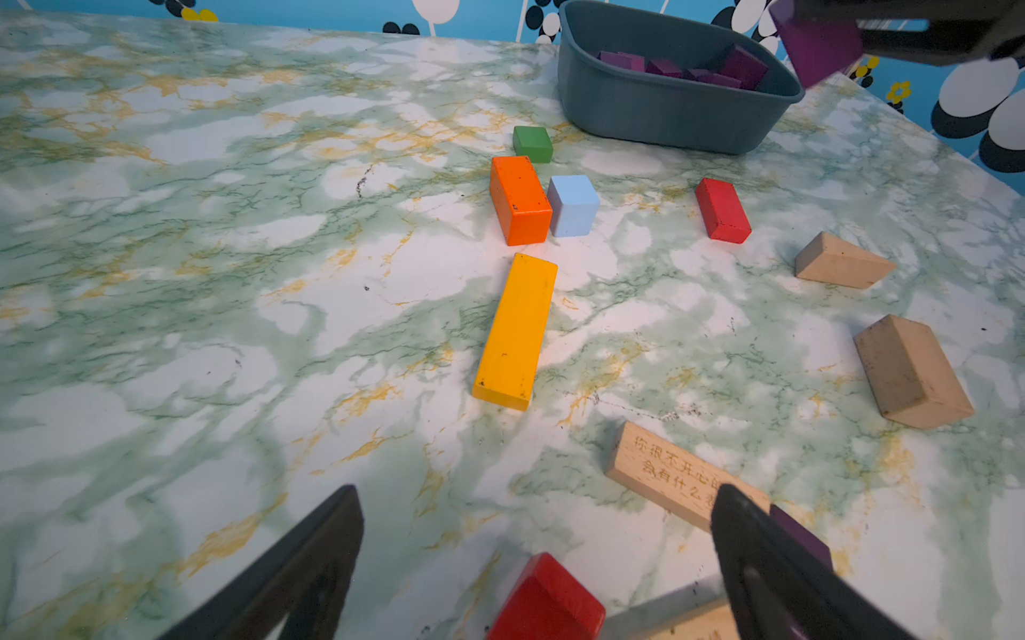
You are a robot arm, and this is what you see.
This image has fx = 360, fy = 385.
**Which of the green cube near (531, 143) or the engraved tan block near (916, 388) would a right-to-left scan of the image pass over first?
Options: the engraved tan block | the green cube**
the engraved tan block

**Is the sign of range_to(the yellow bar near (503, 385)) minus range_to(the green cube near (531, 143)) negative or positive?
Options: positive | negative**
negative

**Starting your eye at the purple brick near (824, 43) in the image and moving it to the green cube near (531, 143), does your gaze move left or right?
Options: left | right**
left

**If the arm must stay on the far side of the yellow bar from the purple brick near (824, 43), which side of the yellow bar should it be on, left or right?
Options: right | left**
left

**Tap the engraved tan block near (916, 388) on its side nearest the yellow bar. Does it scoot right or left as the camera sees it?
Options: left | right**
right

